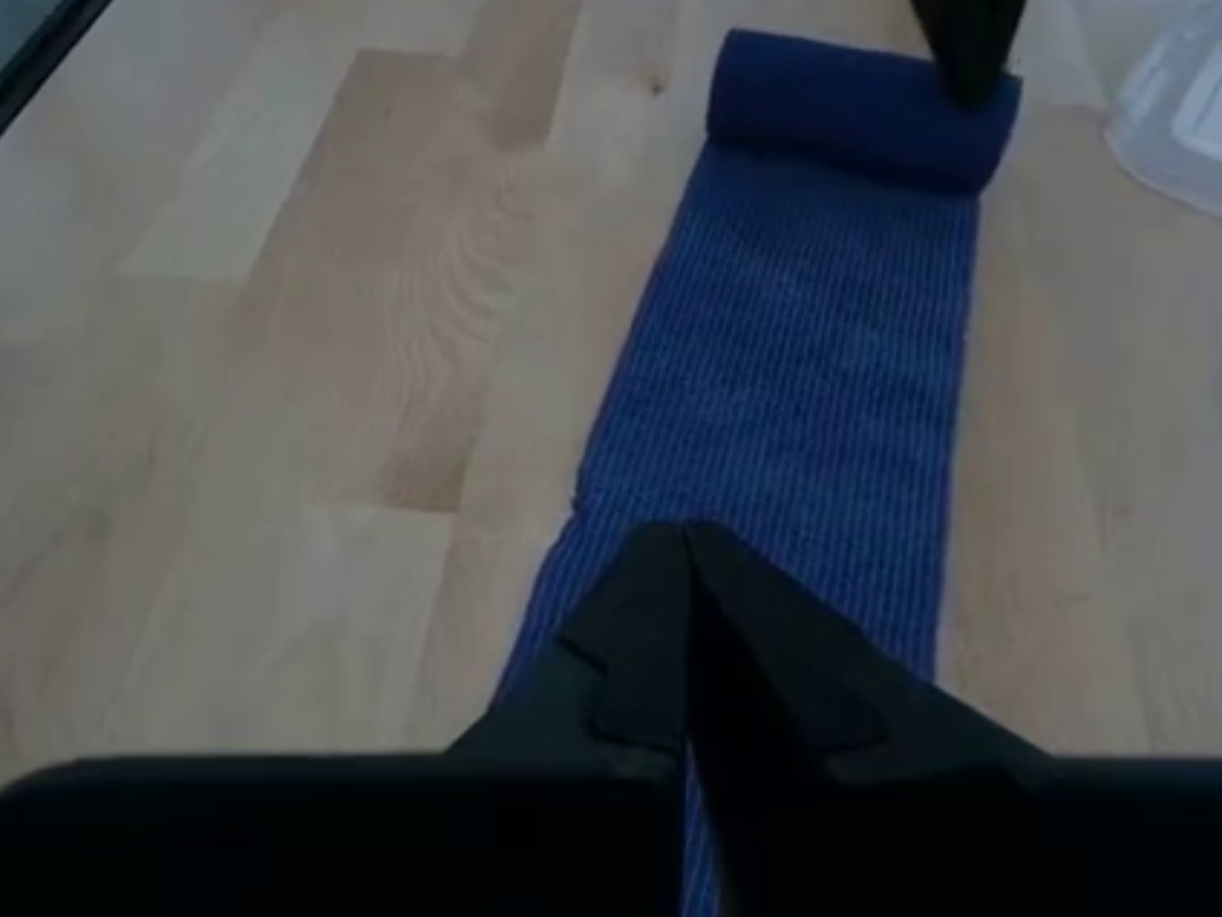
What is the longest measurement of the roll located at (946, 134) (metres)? 0.10 m
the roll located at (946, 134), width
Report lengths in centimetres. 4 cm
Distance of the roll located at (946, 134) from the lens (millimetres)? 312 mm
